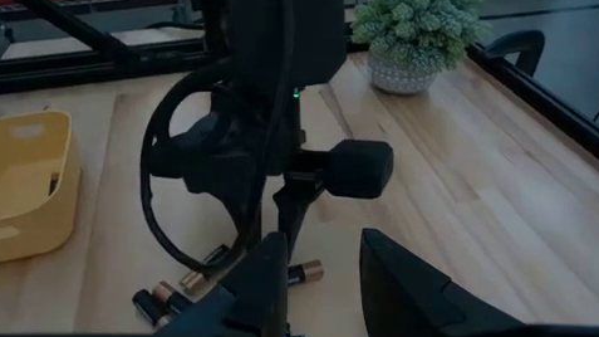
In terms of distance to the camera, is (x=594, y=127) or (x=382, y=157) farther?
(x=594, y=127)

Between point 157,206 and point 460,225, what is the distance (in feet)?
0.925

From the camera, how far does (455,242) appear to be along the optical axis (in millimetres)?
362

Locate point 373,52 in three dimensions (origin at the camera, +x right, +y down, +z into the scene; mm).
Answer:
(92, -145, 524)

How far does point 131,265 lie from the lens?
334 millimetres

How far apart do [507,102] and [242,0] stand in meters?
0.453

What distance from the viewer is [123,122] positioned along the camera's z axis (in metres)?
0.496

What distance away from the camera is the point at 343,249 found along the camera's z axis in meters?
0.353

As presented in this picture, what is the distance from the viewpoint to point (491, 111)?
52.3 cm

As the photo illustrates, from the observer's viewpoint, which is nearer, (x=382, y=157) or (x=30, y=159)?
(x=382, y=157)

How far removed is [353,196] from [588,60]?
9.156 ft

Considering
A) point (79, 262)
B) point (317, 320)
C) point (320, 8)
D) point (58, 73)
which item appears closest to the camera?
point (320, 8)

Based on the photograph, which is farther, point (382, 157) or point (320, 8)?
point (382, 157)

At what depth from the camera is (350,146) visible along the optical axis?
292mm

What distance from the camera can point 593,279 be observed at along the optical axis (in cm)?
33.5

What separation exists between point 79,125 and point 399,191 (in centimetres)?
38.7

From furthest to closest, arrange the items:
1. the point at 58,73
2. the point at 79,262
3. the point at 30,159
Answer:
the point at 58,73 → the point at 30,159 → the point at 79,262

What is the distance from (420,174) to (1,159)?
43.4 cm

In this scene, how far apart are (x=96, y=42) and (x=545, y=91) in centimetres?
58.7

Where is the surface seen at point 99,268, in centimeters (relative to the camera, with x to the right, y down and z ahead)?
(-16.7, 8.4, 33.1)

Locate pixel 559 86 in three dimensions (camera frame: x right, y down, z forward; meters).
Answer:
(1.369, -0.433, 2.241)

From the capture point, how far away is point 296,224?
31.9 cm

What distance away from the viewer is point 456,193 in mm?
409
